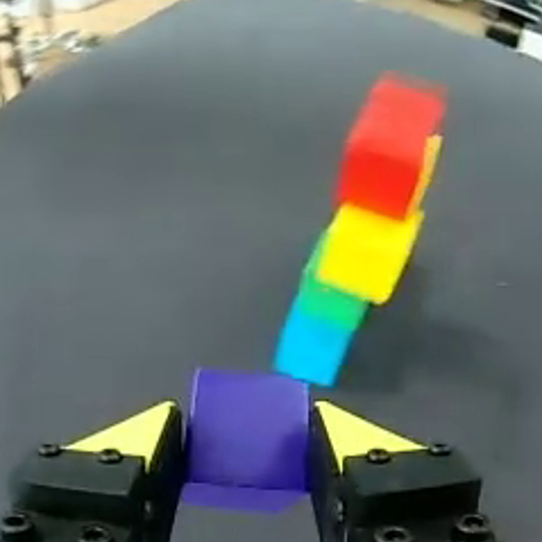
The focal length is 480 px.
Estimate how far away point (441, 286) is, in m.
0.279
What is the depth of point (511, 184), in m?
0.359
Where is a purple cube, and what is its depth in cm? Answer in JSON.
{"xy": [250, 420], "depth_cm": 10.5}
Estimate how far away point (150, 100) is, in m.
0.411
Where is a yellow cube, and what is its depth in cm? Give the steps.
Position in the image: (366, 246)
Endpoints: (327, 232), (406, 260)
Apparent span = √((406 − 327)² + (260 − 232)²) = 84 px
Actual span ≈ 3.3 cm
Distance = focal length × actual span ÷ apparent span = 480 × 3.3 ÷ 84 = 18.9 cm
